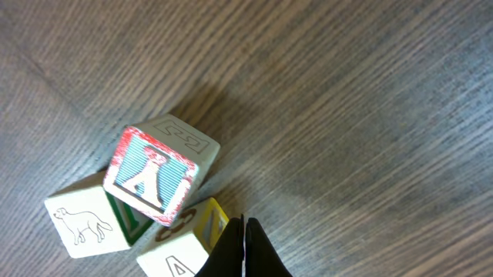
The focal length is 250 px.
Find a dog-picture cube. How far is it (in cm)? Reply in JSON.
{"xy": [165, 153], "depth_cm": 8.7}
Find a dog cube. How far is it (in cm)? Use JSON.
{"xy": [100, 226], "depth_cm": 10.0}
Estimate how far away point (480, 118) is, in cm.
9.7
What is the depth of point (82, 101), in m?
0.12
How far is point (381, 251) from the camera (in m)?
0.12
